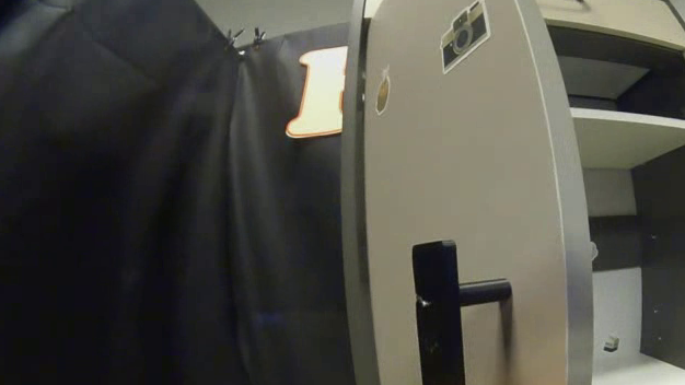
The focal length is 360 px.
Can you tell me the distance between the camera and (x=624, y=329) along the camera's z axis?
0.49 meters

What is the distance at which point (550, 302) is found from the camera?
99 millimetres

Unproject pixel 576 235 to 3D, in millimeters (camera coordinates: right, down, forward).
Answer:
(77, 15, 97)

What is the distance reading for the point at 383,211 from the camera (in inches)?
11.57

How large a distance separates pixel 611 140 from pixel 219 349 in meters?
0.93

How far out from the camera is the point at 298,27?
3.870ft

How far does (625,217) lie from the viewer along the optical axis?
541 mm

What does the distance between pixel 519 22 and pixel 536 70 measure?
3.5 cm

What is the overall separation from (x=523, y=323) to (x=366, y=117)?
30.0cm

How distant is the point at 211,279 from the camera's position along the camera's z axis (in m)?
0.79

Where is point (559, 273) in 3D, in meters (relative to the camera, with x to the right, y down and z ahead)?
(0.071, 0.030, 0.097)

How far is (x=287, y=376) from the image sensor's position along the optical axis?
31.06 inches

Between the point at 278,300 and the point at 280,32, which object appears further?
the point at 280,32

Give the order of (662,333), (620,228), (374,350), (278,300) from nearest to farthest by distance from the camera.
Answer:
(374,350) → (662,333) → (620,228) → (278,300)

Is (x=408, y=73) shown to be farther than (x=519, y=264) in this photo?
Yes

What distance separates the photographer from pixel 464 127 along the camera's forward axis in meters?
0.17

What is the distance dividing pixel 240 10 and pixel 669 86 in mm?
1555

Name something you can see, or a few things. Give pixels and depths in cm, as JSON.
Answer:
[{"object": "shoe cabinet", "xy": [617, 13], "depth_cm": 35.0}]
